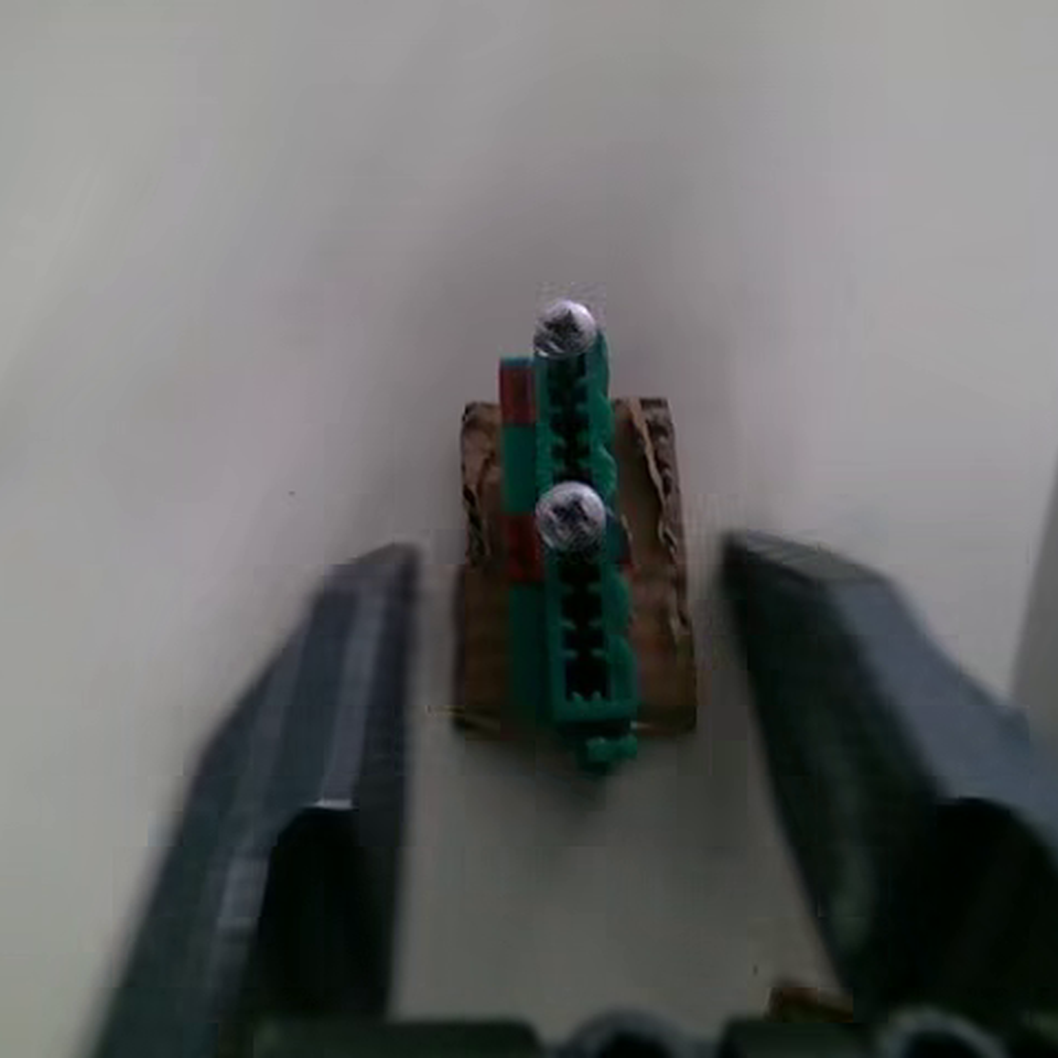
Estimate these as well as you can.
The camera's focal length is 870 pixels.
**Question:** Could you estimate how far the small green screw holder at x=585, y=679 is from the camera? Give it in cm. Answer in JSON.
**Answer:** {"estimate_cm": 8.4}

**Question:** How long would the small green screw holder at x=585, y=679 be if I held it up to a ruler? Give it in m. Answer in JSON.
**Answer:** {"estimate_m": 0.047}

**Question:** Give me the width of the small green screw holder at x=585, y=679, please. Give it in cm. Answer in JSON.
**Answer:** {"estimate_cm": 1.2}

